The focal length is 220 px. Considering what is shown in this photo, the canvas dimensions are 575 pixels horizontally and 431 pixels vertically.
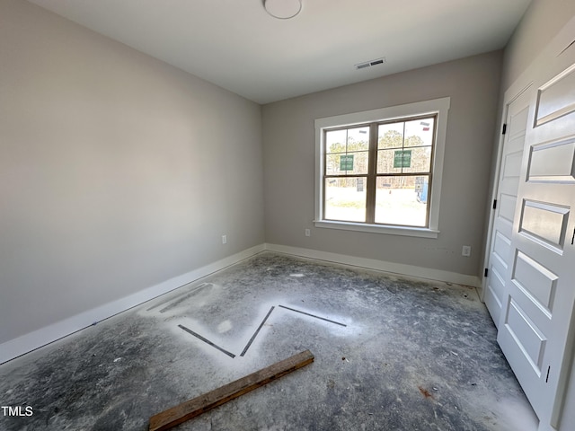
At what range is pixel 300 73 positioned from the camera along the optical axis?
2850mm

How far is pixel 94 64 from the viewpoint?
204 centimetres

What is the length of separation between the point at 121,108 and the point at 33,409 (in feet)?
7.89

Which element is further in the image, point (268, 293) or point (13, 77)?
point (268, 293)

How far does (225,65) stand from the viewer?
2639 millimetres

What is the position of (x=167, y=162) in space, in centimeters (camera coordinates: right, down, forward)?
(-143, -64, 267)

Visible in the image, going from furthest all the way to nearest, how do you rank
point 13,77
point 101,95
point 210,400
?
point 101,95 > point 13,77 > point 210,400

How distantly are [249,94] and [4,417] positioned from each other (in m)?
3.92

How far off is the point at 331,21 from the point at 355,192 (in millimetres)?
2138

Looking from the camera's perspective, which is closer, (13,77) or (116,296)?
(13,77)

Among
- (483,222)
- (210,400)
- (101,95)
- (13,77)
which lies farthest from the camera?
(483,222)

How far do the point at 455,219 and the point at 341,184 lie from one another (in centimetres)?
156

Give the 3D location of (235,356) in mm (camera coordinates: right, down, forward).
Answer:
(-398, 1091, 1730)

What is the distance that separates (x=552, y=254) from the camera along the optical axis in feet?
3.90

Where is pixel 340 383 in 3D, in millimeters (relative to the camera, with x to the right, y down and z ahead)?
(353, 1112, 1481)

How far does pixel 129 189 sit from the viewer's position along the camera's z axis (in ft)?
7.71

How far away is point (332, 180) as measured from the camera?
365 centimetres

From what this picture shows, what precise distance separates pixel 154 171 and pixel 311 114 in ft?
7.87

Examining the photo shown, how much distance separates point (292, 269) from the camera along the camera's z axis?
3393mm

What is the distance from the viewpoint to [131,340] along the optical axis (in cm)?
192

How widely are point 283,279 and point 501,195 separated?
8.30 feet

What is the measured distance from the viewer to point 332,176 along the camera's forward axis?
364 centimetres

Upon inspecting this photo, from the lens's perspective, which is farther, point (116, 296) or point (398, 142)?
point (398, 142)
